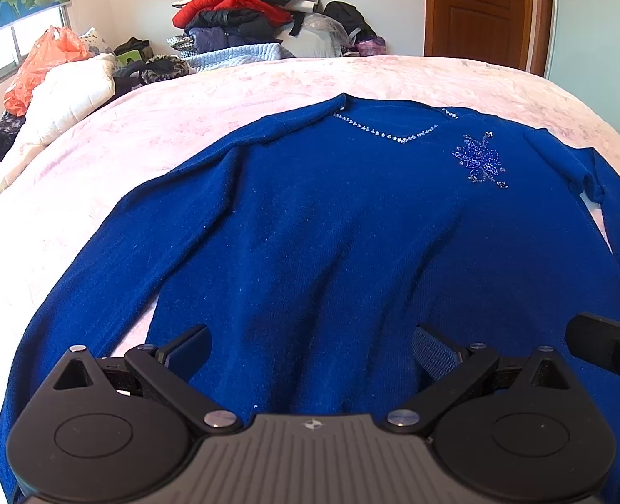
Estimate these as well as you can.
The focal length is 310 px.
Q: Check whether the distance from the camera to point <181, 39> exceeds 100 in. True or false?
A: false
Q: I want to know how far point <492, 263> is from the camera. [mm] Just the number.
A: 212
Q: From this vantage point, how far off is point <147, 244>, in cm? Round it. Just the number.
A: 25
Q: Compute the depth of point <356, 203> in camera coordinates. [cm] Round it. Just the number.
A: 27
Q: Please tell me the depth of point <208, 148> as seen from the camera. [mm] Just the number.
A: 346
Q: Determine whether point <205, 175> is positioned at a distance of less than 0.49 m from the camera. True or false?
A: true
